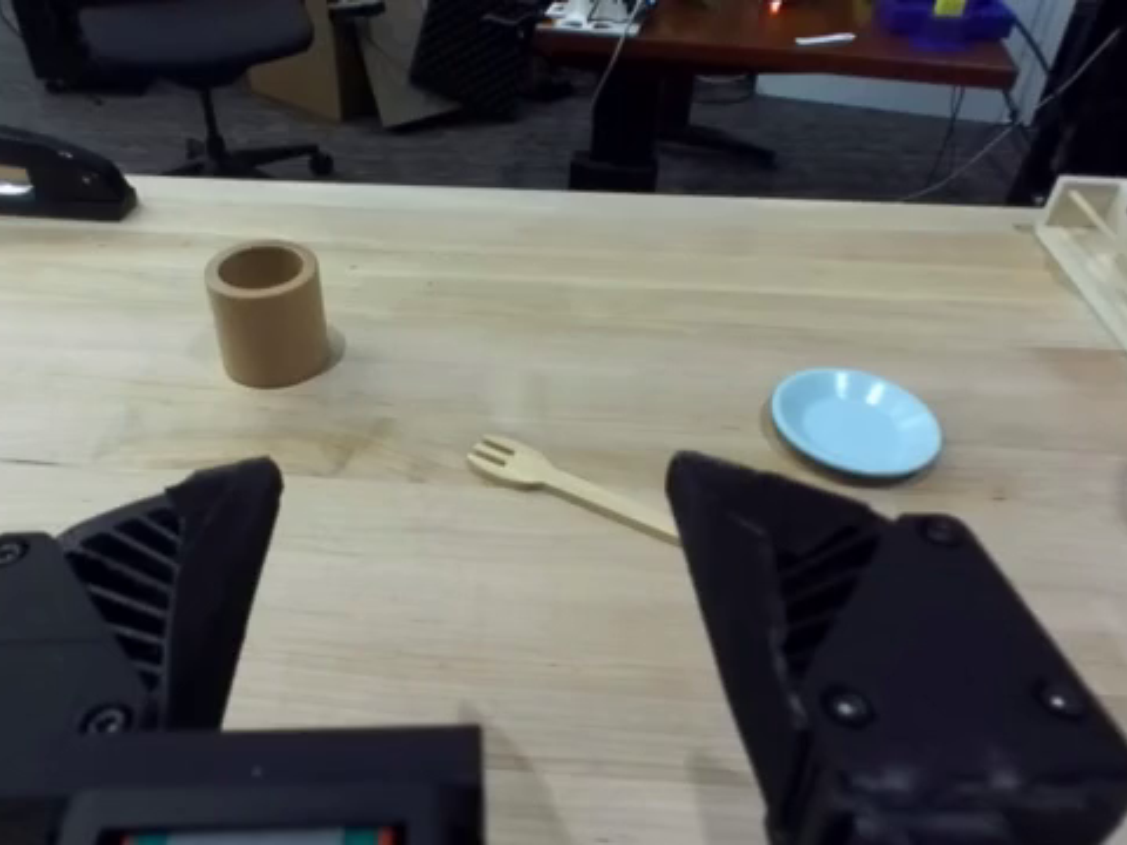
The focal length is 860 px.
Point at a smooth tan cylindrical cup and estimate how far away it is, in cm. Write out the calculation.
Position in the image: (261, 271)
Opposite edges: (257, 243), (278, 385)
Size in the image = sqrt((278 - 257)^2 + (385 - 243)^2) = 144 px
Physical size: about 7.8 cm
Distance from the camera = focal length * physical size / size in the image = 860 * 7.8 / 144 = 46.6 cm
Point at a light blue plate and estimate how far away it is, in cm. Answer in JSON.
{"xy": [851, 421], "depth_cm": 43.7}
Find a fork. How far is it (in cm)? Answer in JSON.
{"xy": [508, 461], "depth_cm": 41.0}
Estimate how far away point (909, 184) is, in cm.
246.1
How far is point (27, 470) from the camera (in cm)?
41.1
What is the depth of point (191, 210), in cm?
61.8
